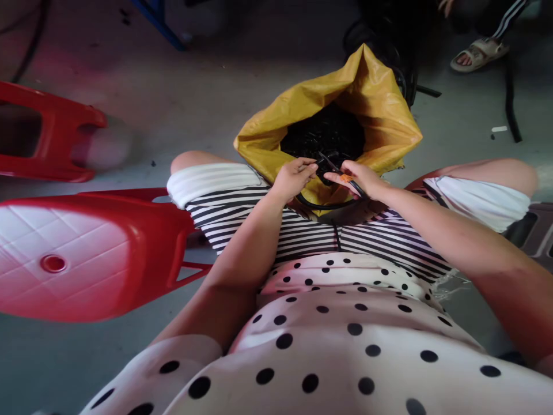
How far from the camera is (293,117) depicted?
1.533 feet

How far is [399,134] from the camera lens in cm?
40.4

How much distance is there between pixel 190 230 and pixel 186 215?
1.96 inches

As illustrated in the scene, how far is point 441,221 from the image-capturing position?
0.723 ft

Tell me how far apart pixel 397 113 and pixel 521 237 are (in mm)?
1013

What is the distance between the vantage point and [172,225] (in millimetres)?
461

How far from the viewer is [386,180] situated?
72.1 cm

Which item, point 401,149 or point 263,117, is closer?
point 401,149

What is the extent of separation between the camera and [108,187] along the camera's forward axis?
0.989 meters

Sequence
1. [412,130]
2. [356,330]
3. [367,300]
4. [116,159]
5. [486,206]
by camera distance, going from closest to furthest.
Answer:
[356,330] < [367,300] < [486,206] < [412,130] < [116,159]

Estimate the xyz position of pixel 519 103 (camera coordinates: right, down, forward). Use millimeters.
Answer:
(1020, -590, 533)

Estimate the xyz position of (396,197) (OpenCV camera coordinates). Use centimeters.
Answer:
(20.5, -2.4, 27.4)

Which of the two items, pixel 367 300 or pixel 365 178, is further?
pixel 365 178

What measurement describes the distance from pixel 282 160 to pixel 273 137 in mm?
97

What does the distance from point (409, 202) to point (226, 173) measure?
13.52 inches

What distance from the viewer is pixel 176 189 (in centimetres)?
41.4

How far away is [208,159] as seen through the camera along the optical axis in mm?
401

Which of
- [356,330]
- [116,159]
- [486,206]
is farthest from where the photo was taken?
[116,159]

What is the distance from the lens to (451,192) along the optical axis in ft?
0.816

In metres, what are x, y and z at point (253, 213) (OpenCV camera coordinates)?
(-0.037, 0.014, 0.349)

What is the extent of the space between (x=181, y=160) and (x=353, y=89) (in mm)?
534

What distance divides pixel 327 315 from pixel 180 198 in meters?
0.365

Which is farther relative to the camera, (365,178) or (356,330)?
(365,178)
